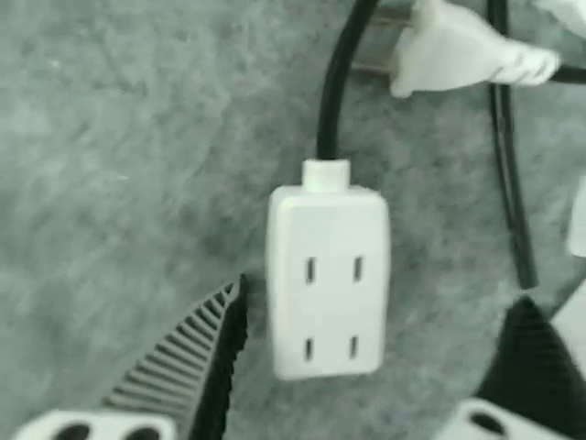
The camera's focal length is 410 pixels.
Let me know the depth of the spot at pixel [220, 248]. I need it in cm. 11.7
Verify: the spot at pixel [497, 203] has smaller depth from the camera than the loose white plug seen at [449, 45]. no
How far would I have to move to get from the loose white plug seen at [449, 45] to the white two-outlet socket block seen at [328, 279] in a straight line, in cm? 6.7
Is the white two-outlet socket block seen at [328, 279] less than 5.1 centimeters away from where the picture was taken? no
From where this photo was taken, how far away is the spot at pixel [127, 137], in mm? 106
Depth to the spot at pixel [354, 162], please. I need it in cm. 11.9
